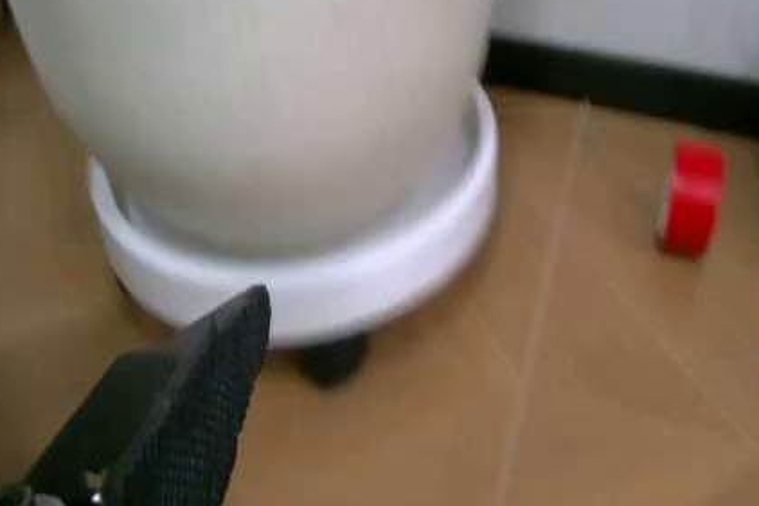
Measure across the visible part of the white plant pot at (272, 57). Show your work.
Physical size ≈ 32.5 cm
Edge pixels: (31, 57), (482, 57)
Size in pixels = 482 - 31 = 451 px
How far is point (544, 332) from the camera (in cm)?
60.9
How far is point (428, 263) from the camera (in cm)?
49.0
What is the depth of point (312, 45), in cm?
36.6
